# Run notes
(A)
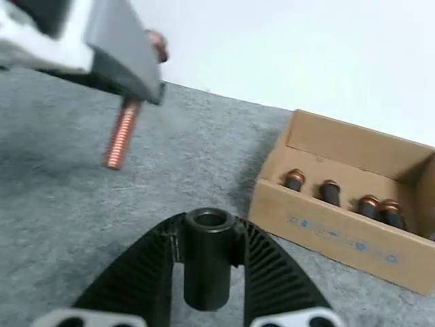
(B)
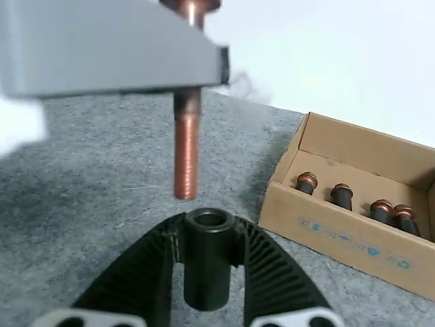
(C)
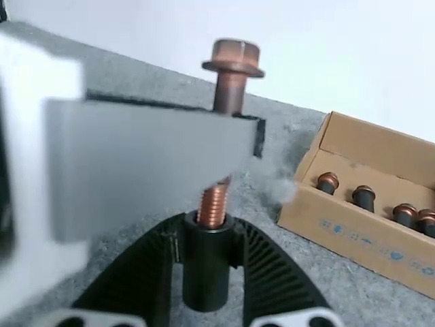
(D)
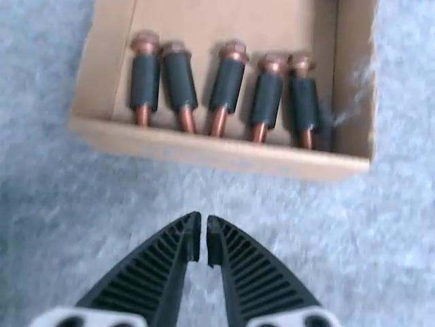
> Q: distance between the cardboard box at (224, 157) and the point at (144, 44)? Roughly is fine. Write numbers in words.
Ten centimetres.
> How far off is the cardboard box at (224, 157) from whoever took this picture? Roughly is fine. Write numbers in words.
Seventeen centimetres.
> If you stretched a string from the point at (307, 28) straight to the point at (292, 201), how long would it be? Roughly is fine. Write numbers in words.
Thirteen centimetres.
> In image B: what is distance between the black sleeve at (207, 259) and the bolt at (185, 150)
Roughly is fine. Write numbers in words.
Four centimetres.
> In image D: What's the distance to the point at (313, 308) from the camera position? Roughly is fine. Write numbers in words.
Eight centimetres.
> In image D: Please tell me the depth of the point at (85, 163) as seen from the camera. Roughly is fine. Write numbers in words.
Twenty centimetres.
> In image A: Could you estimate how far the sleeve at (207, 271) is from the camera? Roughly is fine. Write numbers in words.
Eleven centimetres.
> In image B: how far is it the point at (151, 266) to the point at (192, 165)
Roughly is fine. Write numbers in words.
Three centimetres.
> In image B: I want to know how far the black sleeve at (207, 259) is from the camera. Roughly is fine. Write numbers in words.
Eleven centimetres.
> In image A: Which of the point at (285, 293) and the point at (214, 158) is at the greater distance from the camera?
The point at (214, 158).
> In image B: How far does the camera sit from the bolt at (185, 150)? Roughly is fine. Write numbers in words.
Ten centimetres.
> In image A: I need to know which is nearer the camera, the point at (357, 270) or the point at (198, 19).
The point at (357, 270).
